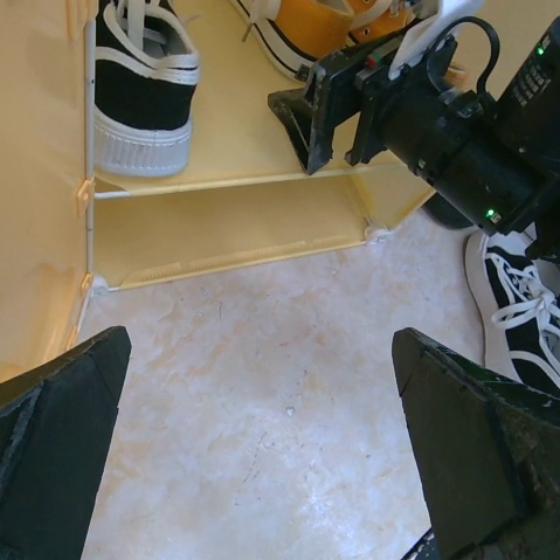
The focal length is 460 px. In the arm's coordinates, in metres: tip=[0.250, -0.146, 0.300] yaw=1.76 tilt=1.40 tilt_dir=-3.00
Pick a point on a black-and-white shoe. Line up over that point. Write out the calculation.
Black-and-white shoe: pixel (529, 350)
Where the gripper would land: (175, 463)
Offset right in the image ≈ 0.358 m
Offset up in the image ≈ 0.120 m
Image right, in the arm's axes = (cos(yaw), sin(yaw)) = (cos(1.76), sin(1.76)) = (-0.188, 0.982)
Image up, in the arm's axes = (-sin(yaw), cos(yaw)) = (-0.982, -0.188)
Move = offset right · image right + offset up · image up = 0.358 · (-0.188, 0.982) + 0.120 · (-0.982, -0.188) = (-0.185, 0.329) m
Target = tip + move = (0.250, -0.146) + (-0.185, 0.329) = (0.065, 0.183) m
Distance to move = √((-0.185)² + 0.329²) = 0.377 m
Lined up already (within 0.02 m)? 0.377 ≥ 0.02, so no
